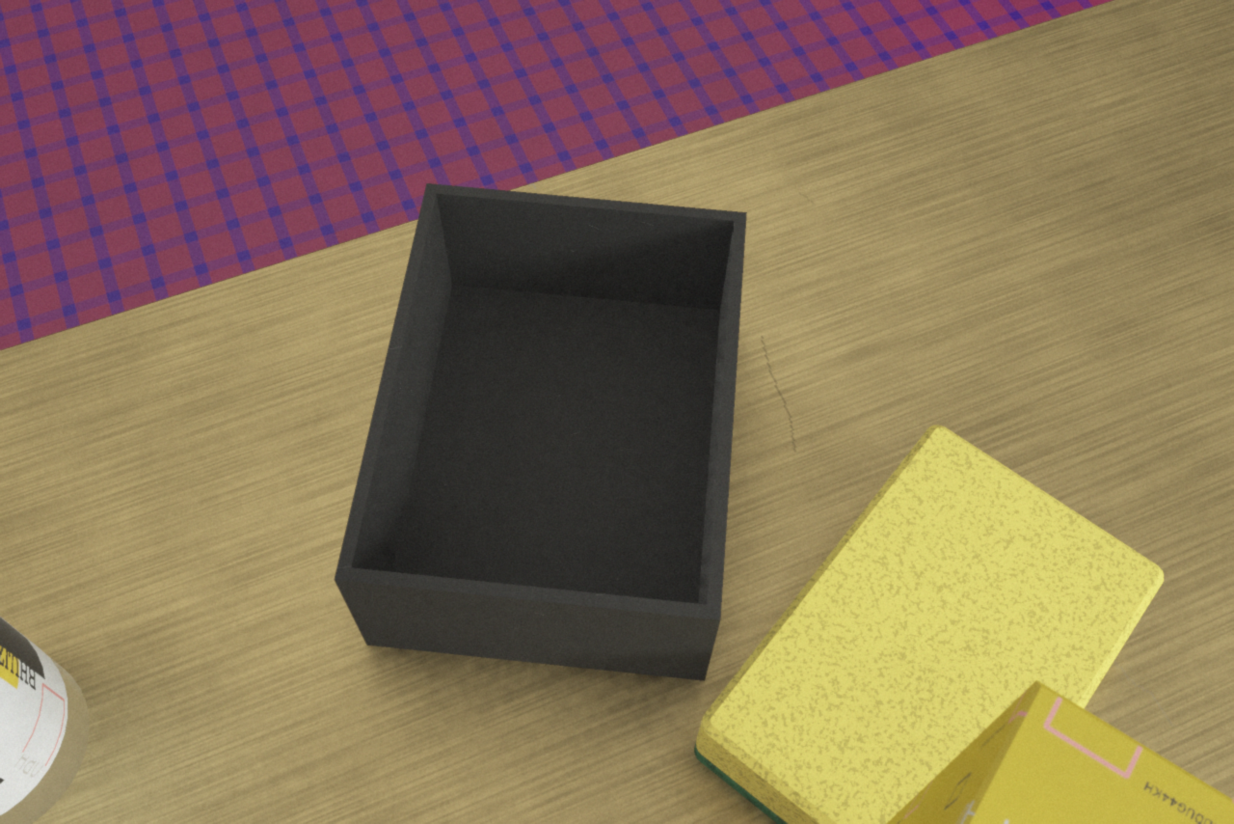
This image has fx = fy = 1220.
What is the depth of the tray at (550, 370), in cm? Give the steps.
Physical span: about 12.9 cm
Opposite edges: (520, 661), (569, 196)
Span in the image = sqrt((569 - 520)^2 + (661 - 196)^2) = 468 px
Distance from the camera = focal length * physical span / span in the image = 1220 * 12.9 / 468 = 33.6 cm
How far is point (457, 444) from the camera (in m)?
0.35
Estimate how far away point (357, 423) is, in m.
0.36
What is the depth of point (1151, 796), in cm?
15.1
